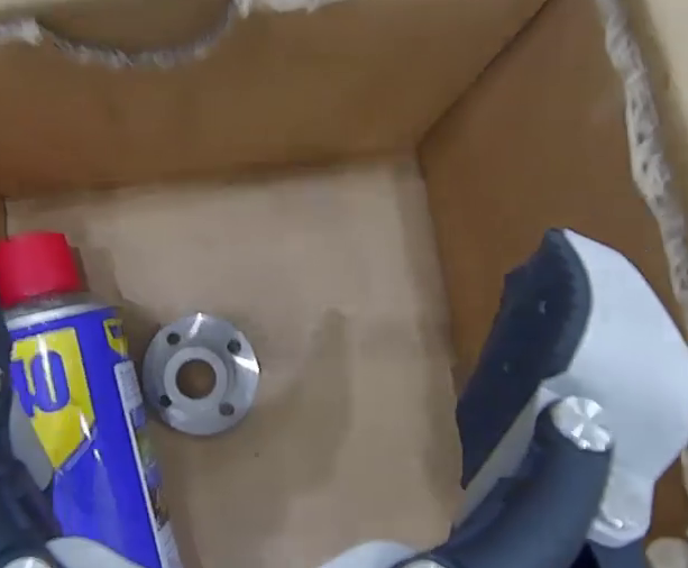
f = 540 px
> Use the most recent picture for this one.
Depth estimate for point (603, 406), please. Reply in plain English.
Looking through the camera, point (603, 406) is about 8.2 cm away.
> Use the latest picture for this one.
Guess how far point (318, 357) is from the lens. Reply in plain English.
Point (318, 357) appears at a camera distance of 26.1 cm.
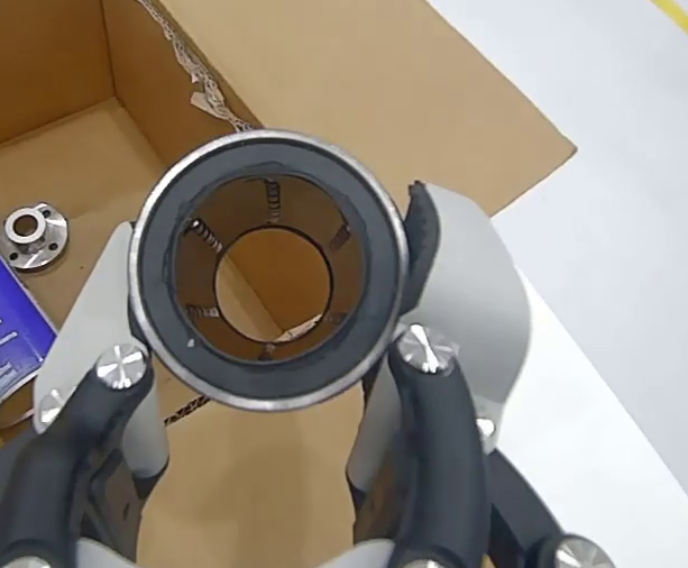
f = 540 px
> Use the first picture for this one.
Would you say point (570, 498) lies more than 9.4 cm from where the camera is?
Nope.
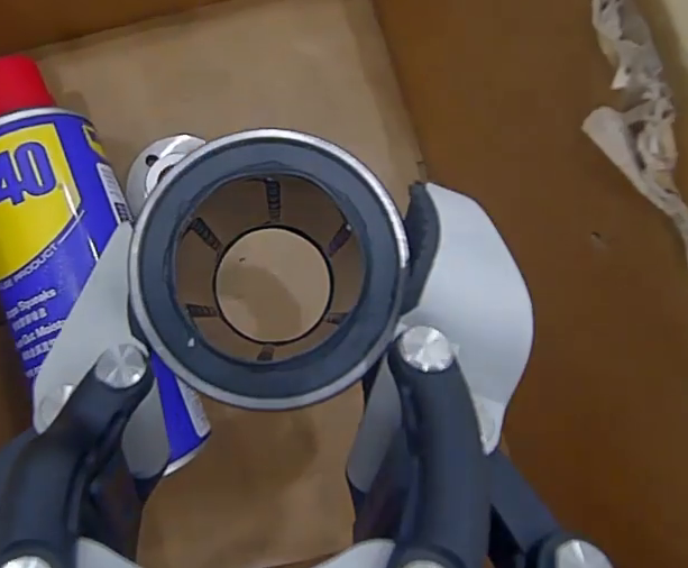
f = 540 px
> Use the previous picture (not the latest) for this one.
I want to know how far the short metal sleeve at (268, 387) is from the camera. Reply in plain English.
The short metal sleeve at (268, 387) has a depth from the camera of 9.5 cm.
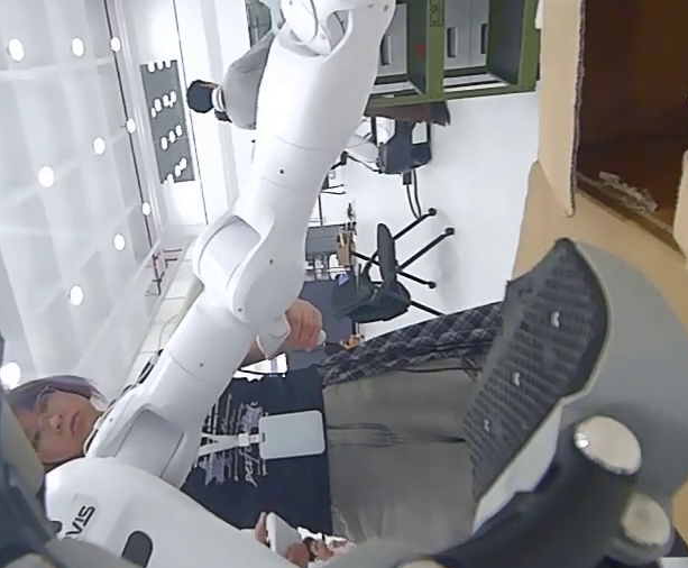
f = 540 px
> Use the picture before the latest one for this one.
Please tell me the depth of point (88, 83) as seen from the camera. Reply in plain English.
The z-distance from the camera to point (88, 83) is 25.3 cm.
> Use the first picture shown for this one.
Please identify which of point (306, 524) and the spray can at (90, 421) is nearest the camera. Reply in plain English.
In the comparison between point (306, 524) and the spray can at (90, 421), the closer to the camera is the spray can at (90, 421).
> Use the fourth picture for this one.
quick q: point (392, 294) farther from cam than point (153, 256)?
Nope.
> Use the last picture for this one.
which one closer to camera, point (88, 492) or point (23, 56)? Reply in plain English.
Measured from the camera, the closer of point (88, 492) and point (23, 56) is point (88, 492).
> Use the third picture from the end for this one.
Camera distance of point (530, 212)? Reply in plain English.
From the lens, point (530, 212) is about 136.4 cm away.
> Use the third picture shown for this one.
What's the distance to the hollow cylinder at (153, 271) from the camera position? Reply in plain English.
From where the picture was taken, the hollow cylinder at (153, 271) is about 9.6 cm away.
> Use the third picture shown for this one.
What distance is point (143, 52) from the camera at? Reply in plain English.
Point (143, 52) lies at roughly 25.7 cm from the camera.
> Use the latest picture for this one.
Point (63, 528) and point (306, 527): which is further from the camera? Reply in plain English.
Of point (63, 528) and point (306, 527), the one with the larger depth is point (306, 527).
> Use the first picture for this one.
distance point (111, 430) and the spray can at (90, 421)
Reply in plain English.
Straight-line distance, point (111, 430) to the spray can at (90, 421): 0.9 cm.
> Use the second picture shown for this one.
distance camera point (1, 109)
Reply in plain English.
The depth of point (1, 109) is 36.9 cm.
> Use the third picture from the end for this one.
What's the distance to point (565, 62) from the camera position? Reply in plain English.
Seen from the camera, point (565, 62) lies at a depth of 162.3 cm.
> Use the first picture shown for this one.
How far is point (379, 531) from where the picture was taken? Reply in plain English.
From where the picture was taken, point (379, 531) is about 26.0 cm away.
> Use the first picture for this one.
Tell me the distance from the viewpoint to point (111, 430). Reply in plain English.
Point (111, 430) lies at roughly 19.9 cm from the camera.
